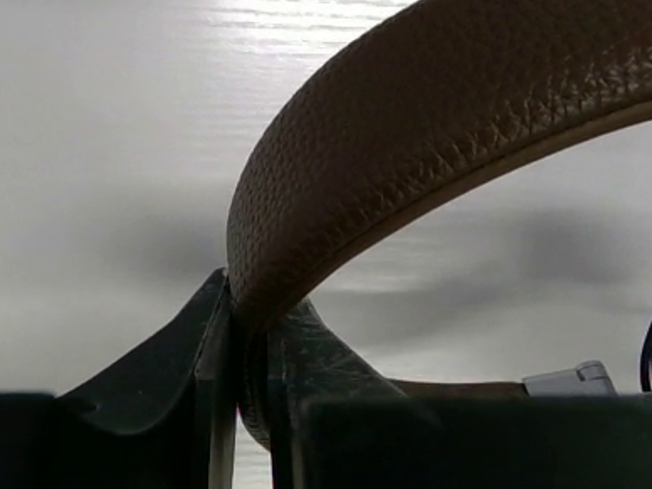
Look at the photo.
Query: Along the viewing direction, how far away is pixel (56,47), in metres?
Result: It's roughly 0.206 metres from the lens.
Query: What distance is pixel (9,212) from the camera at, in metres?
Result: Somewhere near 0.208 metres.
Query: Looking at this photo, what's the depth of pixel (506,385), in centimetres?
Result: Roughly 24.4 centimetres from the viewpoint.
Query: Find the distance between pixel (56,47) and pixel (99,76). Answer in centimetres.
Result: Around 1.7 centimetres.
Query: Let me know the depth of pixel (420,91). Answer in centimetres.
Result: 9.3 centimetres from the camera.
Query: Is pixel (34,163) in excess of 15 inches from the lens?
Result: Nope
